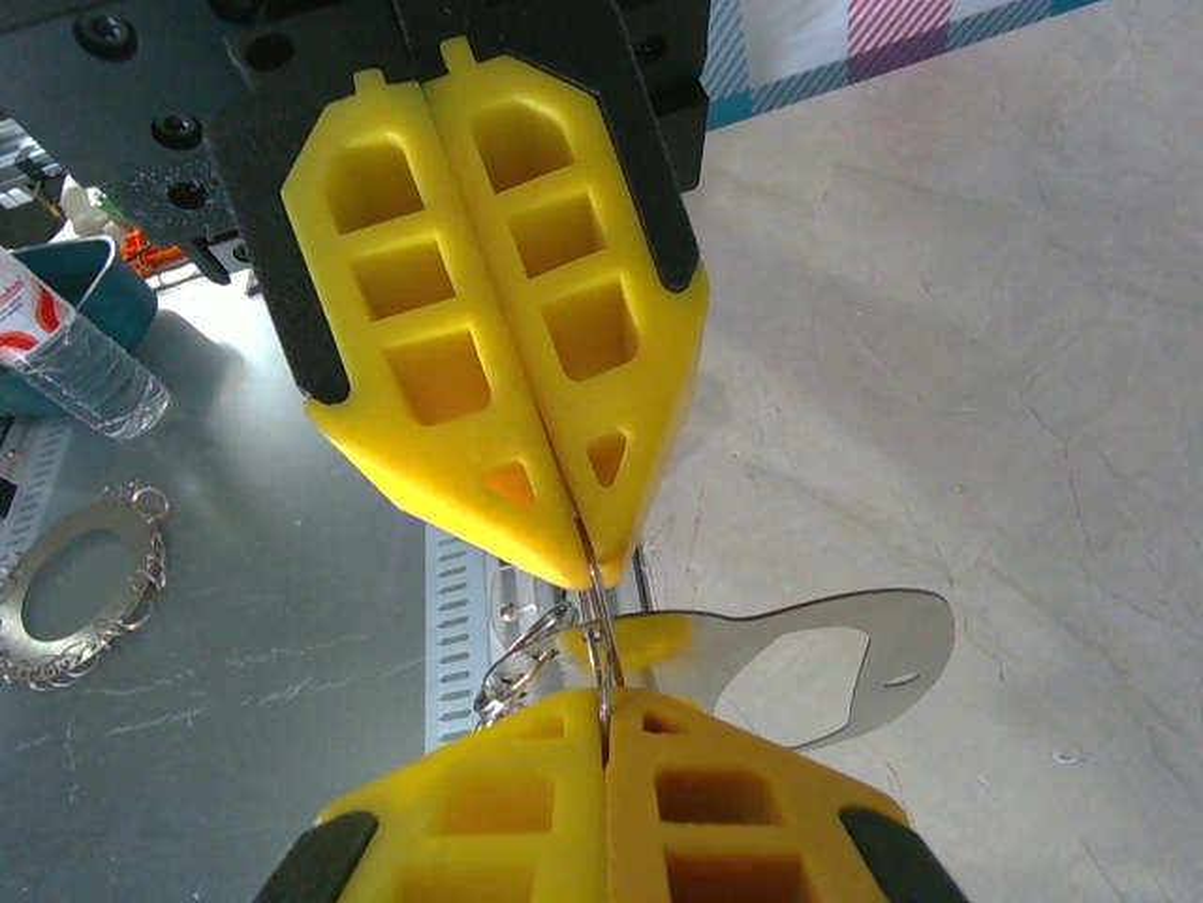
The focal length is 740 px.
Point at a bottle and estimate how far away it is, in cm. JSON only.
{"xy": [51, 343], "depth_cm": 52.4}
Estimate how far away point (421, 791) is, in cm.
6.8
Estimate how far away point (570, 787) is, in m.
0.068
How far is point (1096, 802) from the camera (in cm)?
30.5
